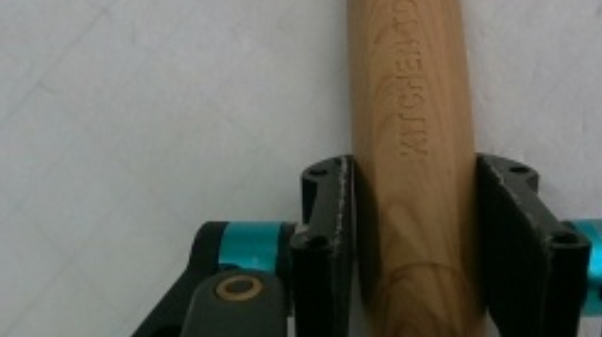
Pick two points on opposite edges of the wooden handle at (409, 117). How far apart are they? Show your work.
Actual size ≈ 2.1 cm
Opposite edges: (351, 121), (471, 114)
Apparent size = √((471 − 351)² + (121 − 114)²) = 120 px
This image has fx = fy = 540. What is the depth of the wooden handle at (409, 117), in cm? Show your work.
Depth = focal length × actual size / apparent size = 540 × 2.1 / 120 = 9.4 cm
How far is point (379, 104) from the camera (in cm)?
9.3
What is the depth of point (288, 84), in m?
0.12
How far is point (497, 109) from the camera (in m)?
0.11
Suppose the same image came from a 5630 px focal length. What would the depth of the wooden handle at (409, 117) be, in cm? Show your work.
Depth = focal length × actual size / apparent size = 5630 × 2.1 / 120 = 98.5 cm
